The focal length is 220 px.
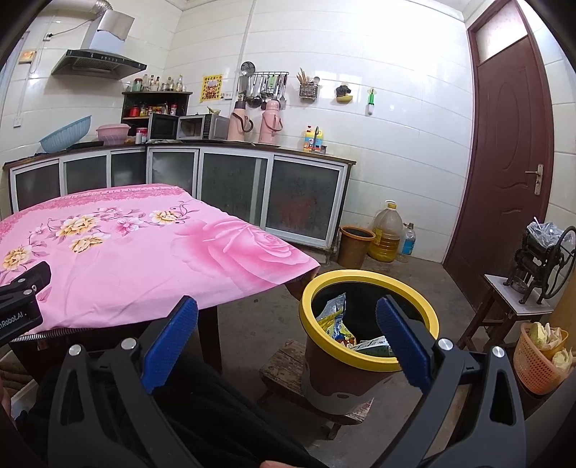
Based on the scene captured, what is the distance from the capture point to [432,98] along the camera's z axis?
56.04 inches

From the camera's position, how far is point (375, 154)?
1.748m

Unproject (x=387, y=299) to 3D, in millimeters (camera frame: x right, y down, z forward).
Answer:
(51, 33, 101)

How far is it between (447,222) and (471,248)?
0.434m

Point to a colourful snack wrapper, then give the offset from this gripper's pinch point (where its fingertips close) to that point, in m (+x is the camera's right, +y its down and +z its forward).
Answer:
(332, 316), offset (0.088, 0.128, 0.283)

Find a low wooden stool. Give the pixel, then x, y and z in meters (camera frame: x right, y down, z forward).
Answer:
(281,363), at (-0.018, 0.345, 0.517)

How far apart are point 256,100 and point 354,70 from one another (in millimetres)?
962

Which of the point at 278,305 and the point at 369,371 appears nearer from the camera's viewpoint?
the point at 369,371

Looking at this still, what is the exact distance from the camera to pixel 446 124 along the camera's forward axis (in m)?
1.464

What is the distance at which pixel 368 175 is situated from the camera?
1.817 meters

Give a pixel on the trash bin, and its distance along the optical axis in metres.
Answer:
(363, 356), 0.258 metres

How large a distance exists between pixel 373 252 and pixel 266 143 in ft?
4.245

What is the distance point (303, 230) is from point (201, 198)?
2.804 ft

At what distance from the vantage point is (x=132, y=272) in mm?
260

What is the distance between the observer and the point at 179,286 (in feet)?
0.892

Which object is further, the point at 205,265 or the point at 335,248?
the point at 335,248

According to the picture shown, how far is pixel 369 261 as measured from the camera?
172.7 centimetres

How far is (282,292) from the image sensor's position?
3.900ft

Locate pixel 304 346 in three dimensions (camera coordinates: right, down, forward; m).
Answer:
(0.049, 0.330, 0.587)
